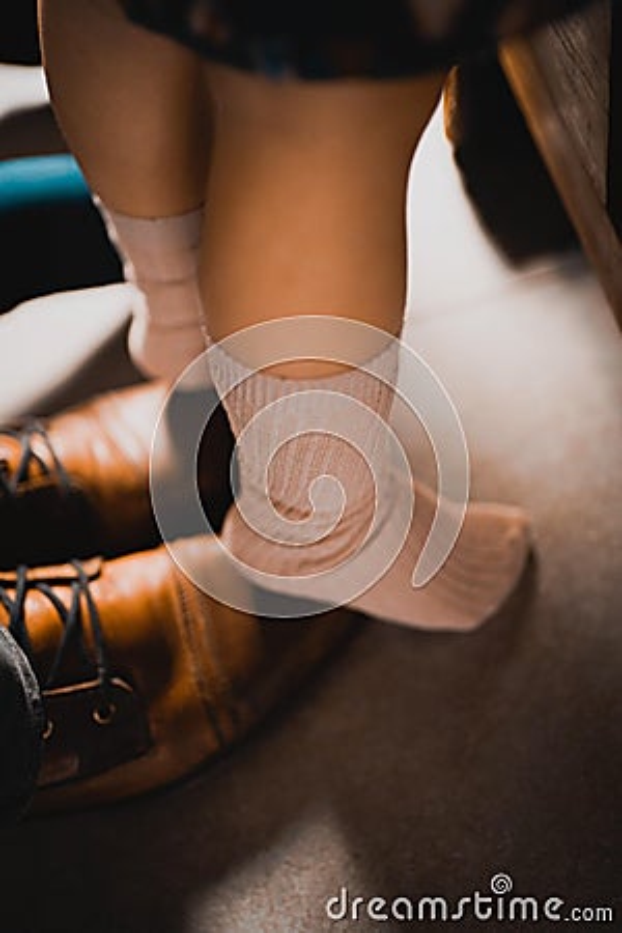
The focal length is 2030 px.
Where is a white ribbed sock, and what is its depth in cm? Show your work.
Location: (353, 504)
Endpoints: (212, 376), (490, 612)
Size in the image = sqrt((490 - 212)^2 + (612 - 376)^2) = 365 px
Physical size: about 13.0 cm
Distance from the camera = focal length * physical size / size in the image = 2030 * 13.0 / 365 = 72.3 cm
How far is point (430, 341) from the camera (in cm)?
91.5
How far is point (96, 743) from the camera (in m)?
0.76
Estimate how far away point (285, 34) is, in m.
0.50
